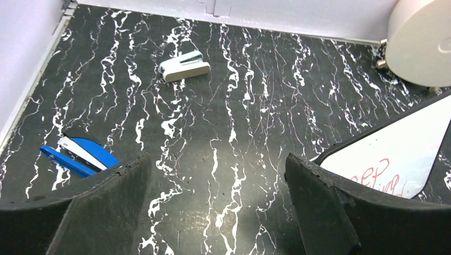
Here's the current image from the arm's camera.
Which side would I find the whiteboard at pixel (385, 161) on relative to my fingers, left or right?
Answer: right
Would the hand remain short of the whiteboard following a 20 cm forward move along its axis?
Answer: no
